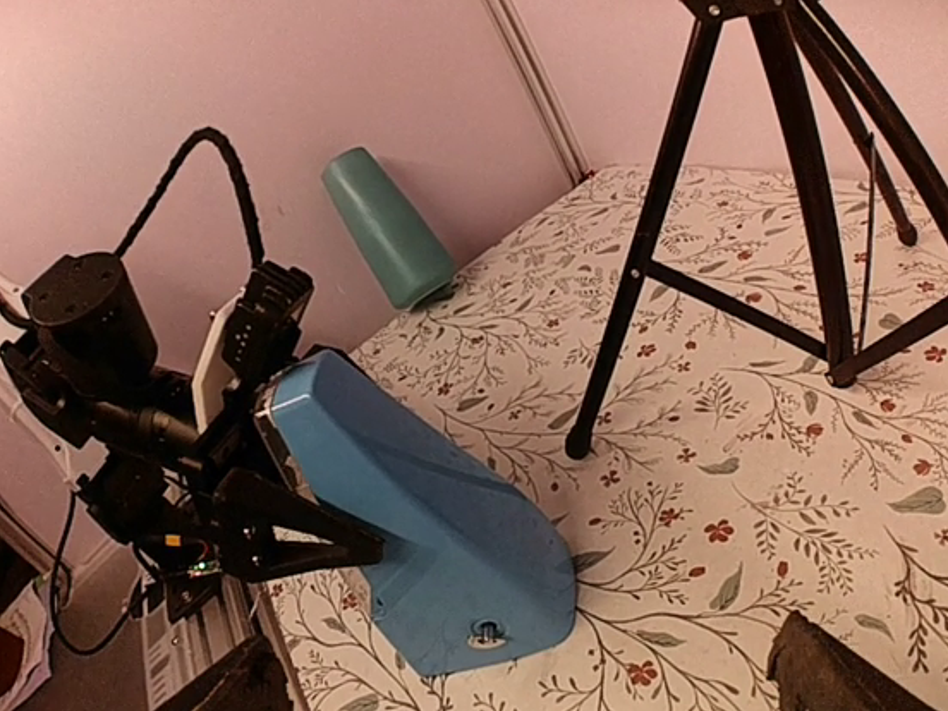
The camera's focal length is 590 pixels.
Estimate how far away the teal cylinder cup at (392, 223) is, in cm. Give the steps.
Physical size ≈ 8.5 cm
Edges: (358, 244), (415, 210)
Size in pixels = √((415 − 358)² + (244 − 210)²) = 66 px
Depth = focal length × physical size / size in pixels = 590 × 8.5 / 66 = 76.0 cm
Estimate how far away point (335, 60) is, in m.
0.691
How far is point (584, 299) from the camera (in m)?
0.594
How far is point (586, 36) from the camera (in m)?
0.724
